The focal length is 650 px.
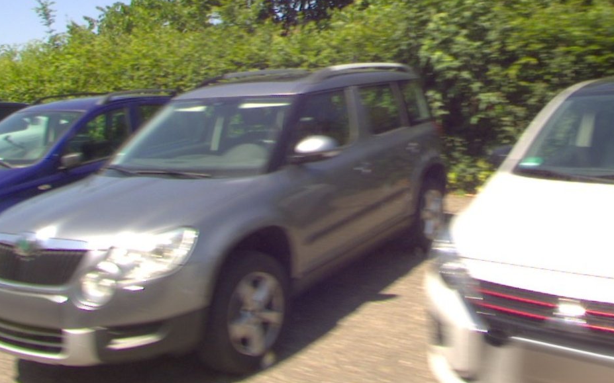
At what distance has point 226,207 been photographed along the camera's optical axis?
3579 mm

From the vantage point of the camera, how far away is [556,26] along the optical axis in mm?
7273

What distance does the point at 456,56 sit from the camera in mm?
8199

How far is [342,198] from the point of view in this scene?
4.45m

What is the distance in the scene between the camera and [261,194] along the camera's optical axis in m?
3.78

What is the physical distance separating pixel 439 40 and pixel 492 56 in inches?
27.2

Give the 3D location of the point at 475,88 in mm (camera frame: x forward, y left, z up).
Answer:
(7673, -2046, 1197)

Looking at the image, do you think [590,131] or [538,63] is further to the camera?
[538,63]

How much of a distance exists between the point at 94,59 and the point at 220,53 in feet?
12.2

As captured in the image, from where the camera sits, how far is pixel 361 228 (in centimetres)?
493

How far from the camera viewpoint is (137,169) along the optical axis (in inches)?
170

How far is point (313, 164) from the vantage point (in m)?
4.21

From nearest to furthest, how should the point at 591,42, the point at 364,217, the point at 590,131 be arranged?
the point at 590,131, the point at 364,217, the point at 591,42

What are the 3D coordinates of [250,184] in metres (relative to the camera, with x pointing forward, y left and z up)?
(3.90, 0.33, 0.04)

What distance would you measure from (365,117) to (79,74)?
9.59 metres

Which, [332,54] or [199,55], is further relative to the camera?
[199,55]

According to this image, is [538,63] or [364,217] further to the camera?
[538,63]

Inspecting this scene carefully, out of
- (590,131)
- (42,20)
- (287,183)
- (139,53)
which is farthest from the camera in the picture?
(42,20)

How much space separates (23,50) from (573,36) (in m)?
13.8

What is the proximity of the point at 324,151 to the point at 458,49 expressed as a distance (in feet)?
13.6

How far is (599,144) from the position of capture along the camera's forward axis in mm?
4224

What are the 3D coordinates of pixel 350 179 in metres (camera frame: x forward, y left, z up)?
(4.49, -0.31, 0.08)

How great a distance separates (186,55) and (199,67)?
0.53m
